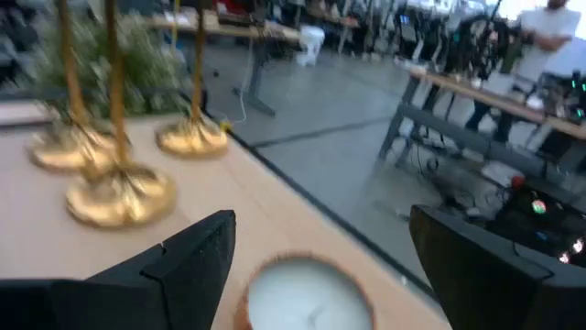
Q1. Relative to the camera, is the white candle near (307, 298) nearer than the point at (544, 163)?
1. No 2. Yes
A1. 2. Yes

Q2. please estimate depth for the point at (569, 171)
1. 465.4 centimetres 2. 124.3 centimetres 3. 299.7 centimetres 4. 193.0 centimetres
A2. 4. 193.0 centimetres

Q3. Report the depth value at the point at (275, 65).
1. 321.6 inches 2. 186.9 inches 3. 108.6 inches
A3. 2. 186.9 inches

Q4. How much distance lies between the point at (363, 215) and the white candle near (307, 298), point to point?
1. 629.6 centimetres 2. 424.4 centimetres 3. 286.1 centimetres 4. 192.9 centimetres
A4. 4. 192.9 centimetres

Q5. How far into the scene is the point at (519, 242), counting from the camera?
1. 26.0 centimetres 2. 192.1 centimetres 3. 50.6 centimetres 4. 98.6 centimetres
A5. 2. 192.1 centimetres

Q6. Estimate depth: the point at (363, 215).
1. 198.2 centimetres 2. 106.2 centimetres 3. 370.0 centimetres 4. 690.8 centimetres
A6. 1. 198.2 centimetres

